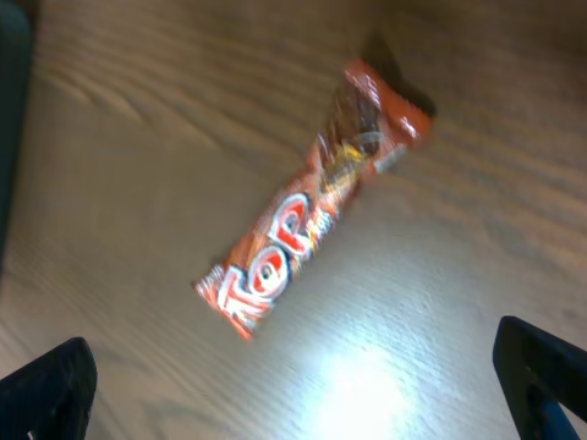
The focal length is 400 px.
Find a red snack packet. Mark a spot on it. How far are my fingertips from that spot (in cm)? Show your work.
Where the fingertips would meet: pixel (281, 364), depth ≈ 9.5 cm
Red snack packet: pixel (377, 126), depth ≈ 19.6 cm
Ahead = object depth - fingertip depth = 19.6 - 9.5 = 10.1 cm
Right of the fingertips ≈ 4.7 cm
Down from the fingertips ≈ -8.0 cm
Straight-line distance = √(ahead² + right² + down²) = √(10.1² + 4.7² + (-8.0)²) = 13.7 cm
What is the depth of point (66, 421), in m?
0.08
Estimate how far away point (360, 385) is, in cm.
23.1
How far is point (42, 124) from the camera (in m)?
0.35
